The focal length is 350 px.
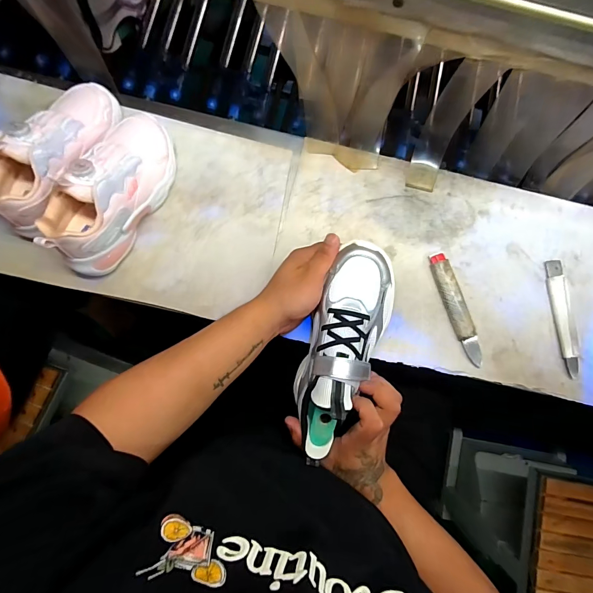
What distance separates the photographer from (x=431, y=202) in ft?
1.70

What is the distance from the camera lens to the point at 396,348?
19.13 inches

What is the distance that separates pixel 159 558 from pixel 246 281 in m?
0.33

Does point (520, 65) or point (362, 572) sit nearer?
point (362, 572)

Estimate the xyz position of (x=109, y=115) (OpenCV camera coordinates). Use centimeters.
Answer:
(-25.6, -25.1, 51.0)

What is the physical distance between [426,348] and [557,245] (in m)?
0.26

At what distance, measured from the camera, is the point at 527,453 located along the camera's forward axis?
111.7 cm

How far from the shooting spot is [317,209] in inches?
20.20

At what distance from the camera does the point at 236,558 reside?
0.24 metres

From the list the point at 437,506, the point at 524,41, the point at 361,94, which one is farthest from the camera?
the point at 437,506

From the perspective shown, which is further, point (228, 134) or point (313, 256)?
point (228, 134)

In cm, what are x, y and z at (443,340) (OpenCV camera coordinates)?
(20.7, 6.1, 47.7)

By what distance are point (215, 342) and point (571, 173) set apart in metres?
0.54

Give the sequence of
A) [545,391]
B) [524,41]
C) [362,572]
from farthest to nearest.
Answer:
[545,391] → [524,41] → [362,572]

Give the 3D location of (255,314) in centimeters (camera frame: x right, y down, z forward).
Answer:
(-4.5, 2.0, 40.7)

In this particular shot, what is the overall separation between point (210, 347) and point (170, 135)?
330 mm

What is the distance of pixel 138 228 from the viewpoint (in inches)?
19.97

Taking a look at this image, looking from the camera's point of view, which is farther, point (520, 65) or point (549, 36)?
point (520, 65)

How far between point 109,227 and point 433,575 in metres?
0.56

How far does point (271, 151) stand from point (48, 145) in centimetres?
27.5

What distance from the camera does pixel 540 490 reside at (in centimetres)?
69.4

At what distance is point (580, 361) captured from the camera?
1.536 ft

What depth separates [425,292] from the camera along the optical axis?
49.5 cm
